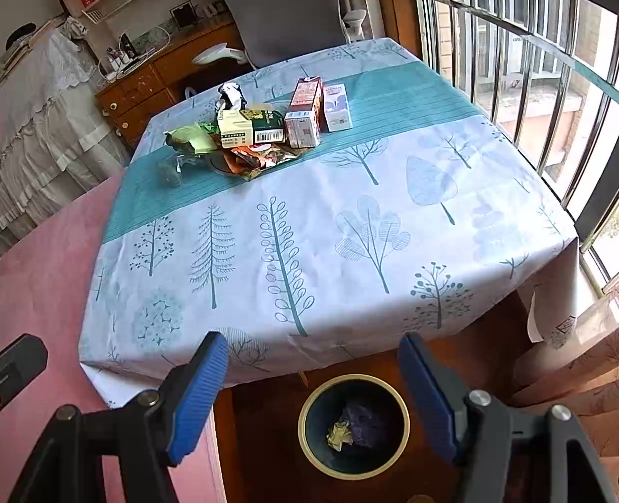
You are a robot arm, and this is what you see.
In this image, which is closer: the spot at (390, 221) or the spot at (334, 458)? The spot at (390, 221)
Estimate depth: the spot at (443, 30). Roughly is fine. Roughly 81 cm
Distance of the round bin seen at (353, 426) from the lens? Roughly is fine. Roughly 72 cm
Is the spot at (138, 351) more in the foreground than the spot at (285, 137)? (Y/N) Y
